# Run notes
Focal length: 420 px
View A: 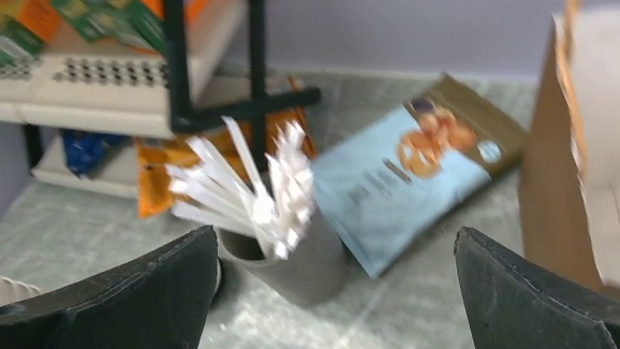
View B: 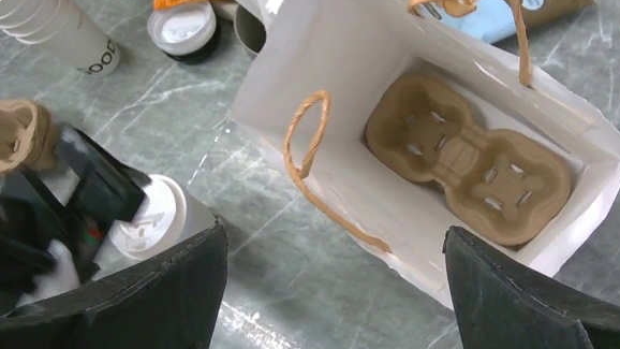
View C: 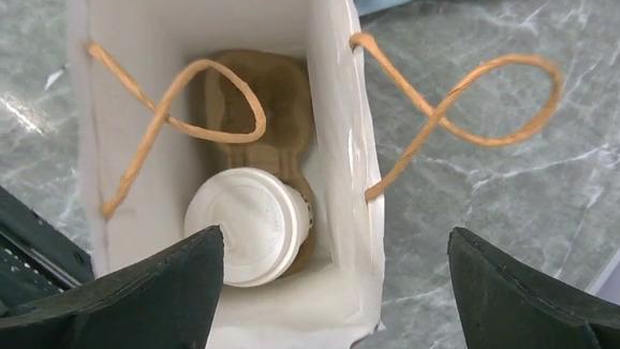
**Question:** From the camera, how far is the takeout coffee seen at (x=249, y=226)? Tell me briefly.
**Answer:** Close to 0.309 metres.

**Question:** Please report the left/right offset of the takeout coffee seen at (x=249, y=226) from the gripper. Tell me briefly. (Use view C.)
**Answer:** It's 0.070 metres to the left.

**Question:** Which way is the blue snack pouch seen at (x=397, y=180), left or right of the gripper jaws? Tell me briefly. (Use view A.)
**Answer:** It's right for the blue snack pouch seen at (x=397, y=180).

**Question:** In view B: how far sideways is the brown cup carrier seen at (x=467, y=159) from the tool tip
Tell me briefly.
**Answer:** 0.125 metres to the right, roughly.

